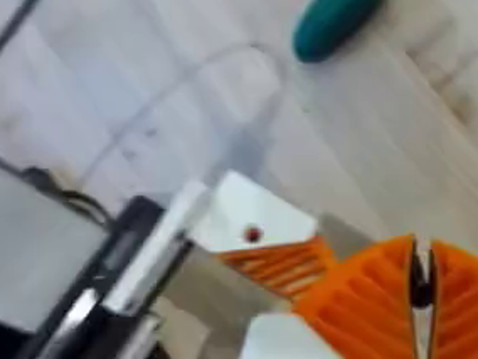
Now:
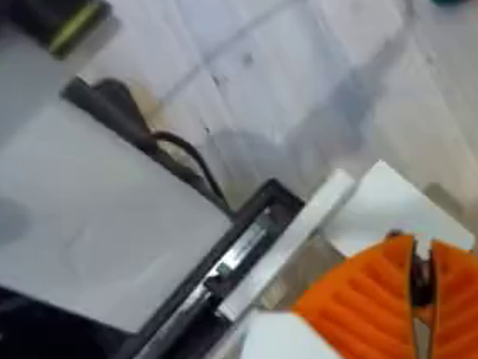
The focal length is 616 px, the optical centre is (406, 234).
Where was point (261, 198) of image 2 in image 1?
[132, 211]
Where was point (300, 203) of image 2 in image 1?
[162, 210]
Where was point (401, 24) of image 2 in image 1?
[278, 84]
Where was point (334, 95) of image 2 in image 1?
[228, 151]
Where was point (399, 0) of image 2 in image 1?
[273, 64]
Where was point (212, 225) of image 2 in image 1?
[86, 232]
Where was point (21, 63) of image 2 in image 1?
out of view
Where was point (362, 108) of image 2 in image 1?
[254, 159]
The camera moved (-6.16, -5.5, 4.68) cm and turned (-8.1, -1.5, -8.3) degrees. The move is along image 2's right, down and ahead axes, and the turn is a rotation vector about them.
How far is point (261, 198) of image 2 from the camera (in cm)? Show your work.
Match in image 1: (132, 211)
Lens distortion: small
Without the rotation = (132, 211) rotated by (8.1, 1.5, 8.3) degrees = (158, 85)
Shift in y = 85 - 198 = -113 px
Pixels from centre = 85 - 234 = -149 px
Depth = (focal length * move down - pixels from centre * move ahead) / shift = (616 * (-5.5) - (-149) * 4.68) / (-113) = (-3388 - (-697.32)) / (-113) = -2690.68 / (-113) = 23.8 cm
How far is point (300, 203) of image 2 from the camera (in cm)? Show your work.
Match in image 1: (162, 210)
Lens distortion: small
Without the rotation = (162, 210) rotated by (8.1, 1.5, 8.3) degrees = (188, 88)
Shift in y = 88 - 203 = -115 px
Pixels from centre = 88 - 234 = -146 px
Depth = (focal length * move down - pixels from centre * move ahead) / shift = (616 * (-5.5) - (-146) * 4.68) / (-115) = (-3388 - (-683.28)) / (-115) = -2704.72 / (-115) = 23.5 cm
